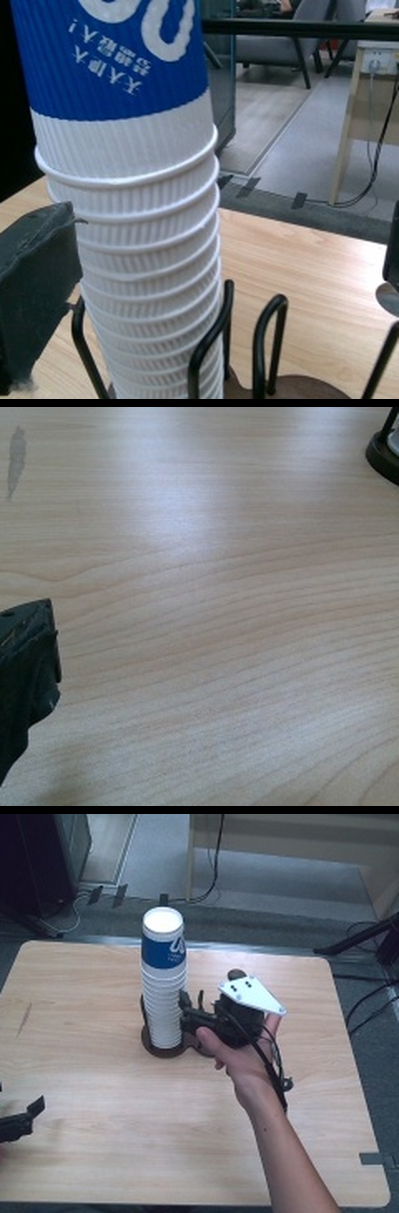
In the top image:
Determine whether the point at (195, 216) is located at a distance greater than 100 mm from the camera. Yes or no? Yes
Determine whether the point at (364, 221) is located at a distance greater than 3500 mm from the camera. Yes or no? No
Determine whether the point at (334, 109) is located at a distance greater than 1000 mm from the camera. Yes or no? Yes
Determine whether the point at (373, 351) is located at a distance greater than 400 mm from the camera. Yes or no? No
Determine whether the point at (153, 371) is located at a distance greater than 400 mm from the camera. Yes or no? No
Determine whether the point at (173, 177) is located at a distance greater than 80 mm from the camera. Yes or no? Yes
